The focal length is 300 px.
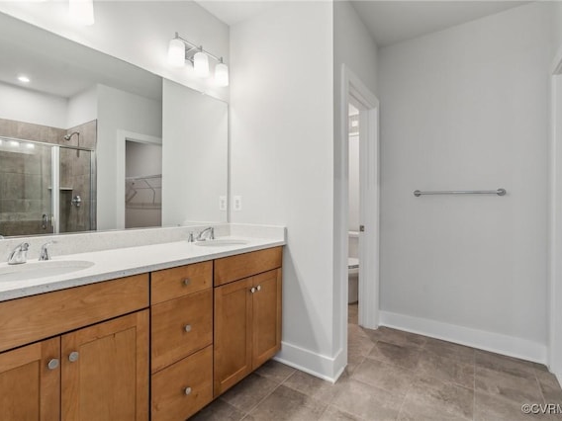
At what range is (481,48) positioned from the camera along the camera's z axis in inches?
92.2

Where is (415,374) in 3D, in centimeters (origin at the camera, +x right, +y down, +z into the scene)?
(85, 104, 195)

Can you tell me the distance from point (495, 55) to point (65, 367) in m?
3.13

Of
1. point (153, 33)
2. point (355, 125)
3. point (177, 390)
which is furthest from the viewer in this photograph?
point (355, 125)

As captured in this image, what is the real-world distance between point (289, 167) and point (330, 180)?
1.06 ft

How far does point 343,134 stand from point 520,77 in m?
1.39

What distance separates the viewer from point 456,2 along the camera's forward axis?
7.03 ft

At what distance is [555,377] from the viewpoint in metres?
1.96

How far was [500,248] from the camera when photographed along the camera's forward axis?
2295 mm

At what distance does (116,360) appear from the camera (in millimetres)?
1079

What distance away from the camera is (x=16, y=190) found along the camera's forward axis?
1252 mm

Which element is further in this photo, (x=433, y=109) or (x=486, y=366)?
(x=433, y=109)

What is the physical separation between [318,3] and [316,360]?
226cm

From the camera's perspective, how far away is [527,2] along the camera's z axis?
84.6 inches

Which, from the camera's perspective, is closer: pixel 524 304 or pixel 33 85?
pixel 33 85

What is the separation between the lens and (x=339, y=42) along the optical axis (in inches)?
76.5

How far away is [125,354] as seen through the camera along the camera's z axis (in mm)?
1106

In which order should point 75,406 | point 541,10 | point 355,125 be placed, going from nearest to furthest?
point 75,406
point 541,10
point 355,125

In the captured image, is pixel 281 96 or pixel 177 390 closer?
pixel 177 390

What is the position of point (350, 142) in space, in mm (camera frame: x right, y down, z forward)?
(902, -886, 3958)

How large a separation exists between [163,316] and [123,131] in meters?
1.10

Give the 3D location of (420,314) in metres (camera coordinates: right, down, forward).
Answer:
(1.17, 0.88, 2.59)

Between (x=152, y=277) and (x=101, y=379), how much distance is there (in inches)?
15.2
